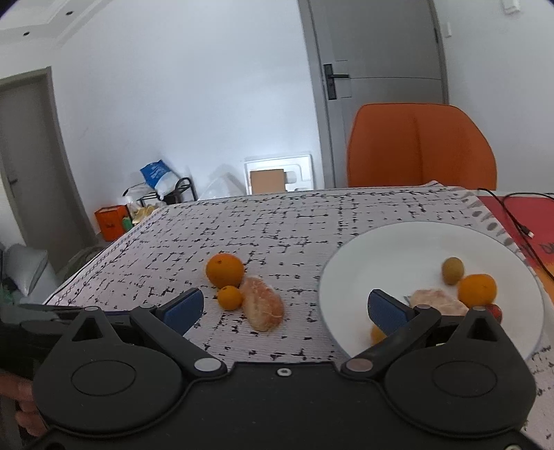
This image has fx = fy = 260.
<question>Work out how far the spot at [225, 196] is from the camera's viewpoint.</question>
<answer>~5.4ft</answer>
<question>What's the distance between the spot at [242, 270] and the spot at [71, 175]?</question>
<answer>~9.5ft</answer>
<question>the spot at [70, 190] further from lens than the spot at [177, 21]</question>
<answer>yes</answer>
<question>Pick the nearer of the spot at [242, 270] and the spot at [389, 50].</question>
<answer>the spot at [242, 270]</answer>
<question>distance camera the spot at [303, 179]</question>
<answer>~5.6ft</answer>
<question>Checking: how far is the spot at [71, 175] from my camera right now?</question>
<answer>~6.6ft</answer>
